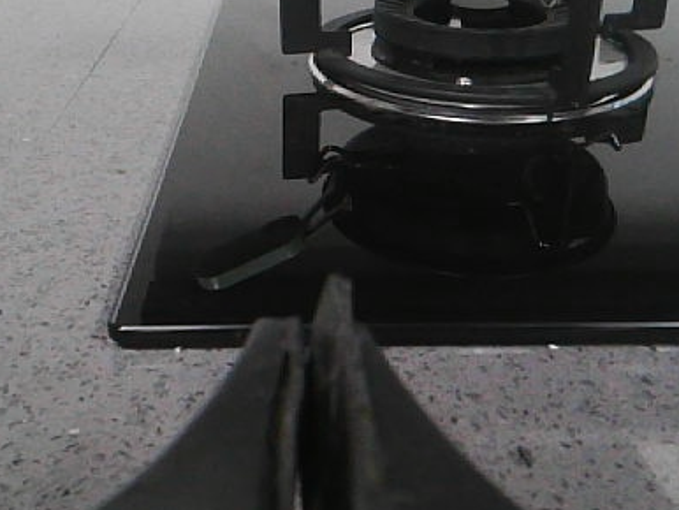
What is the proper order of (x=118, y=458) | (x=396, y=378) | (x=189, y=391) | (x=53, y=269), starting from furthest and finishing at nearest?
(x=53, y=269)
(x=189, y=391)
(x=118, y=458)
(x=396, y=378)

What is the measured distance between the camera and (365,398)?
9.6cm

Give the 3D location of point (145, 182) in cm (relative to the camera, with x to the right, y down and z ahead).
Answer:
(-7.8, -2.9, 34.5)

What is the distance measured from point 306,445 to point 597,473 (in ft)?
0.395

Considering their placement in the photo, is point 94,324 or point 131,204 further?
point 131,204

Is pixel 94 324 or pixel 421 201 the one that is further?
pixel 421 201

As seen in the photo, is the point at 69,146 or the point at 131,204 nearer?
the point at 131,204

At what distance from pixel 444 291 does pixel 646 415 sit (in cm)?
7.0

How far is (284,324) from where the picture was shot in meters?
0.117

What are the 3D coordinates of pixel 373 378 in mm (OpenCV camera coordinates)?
(4, 14, 101)

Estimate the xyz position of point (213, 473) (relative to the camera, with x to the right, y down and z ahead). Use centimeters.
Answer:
(-1.1, 2.0, 7.9)

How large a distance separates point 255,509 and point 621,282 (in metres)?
0.224

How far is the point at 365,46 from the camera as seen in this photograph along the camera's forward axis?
44.9 cm

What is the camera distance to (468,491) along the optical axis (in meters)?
0.079

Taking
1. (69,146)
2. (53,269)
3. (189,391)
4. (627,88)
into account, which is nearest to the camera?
(189,391)

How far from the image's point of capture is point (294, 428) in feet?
0.326

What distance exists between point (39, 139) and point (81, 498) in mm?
224

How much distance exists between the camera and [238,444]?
3.38 inches

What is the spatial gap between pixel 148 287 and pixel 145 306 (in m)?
0.011

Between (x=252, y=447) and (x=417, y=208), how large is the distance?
0.238m

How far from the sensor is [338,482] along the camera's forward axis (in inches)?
3.61

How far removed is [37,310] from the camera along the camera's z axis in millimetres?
263

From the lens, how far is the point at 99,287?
0.276 metres
